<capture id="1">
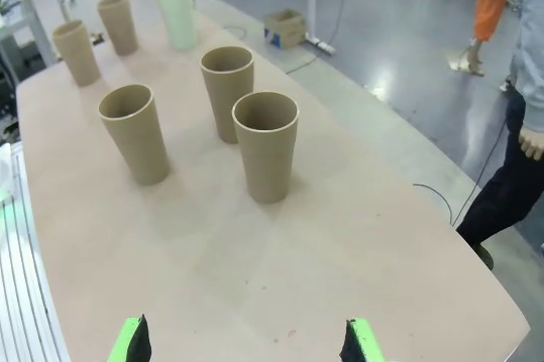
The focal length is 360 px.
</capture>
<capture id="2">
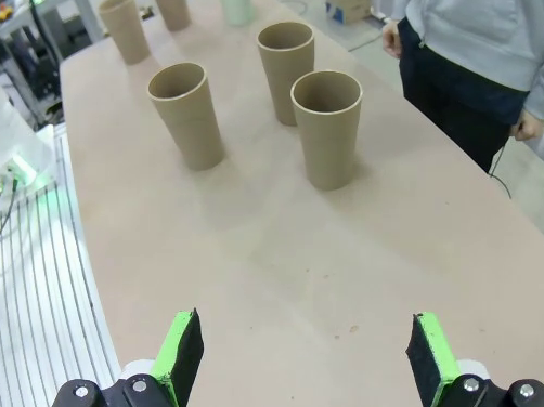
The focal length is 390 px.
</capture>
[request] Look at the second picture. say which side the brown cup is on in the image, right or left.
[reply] left
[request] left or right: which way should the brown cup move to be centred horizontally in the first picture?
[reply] right
